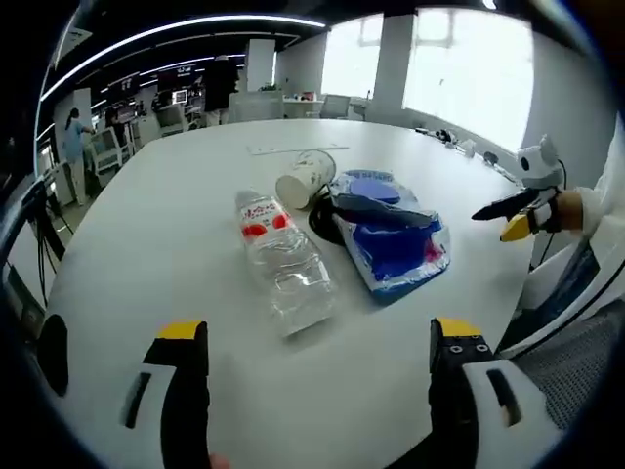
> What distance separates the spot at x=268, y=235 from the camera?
6.3 inches.
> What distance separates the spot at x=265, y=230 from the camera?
6.5 inches.
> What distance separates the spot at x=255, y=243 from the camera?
6.3 inches.
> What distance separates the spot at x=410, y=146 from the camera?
30.9 inches.
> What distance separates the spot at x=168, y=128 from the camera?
74.3 inches.
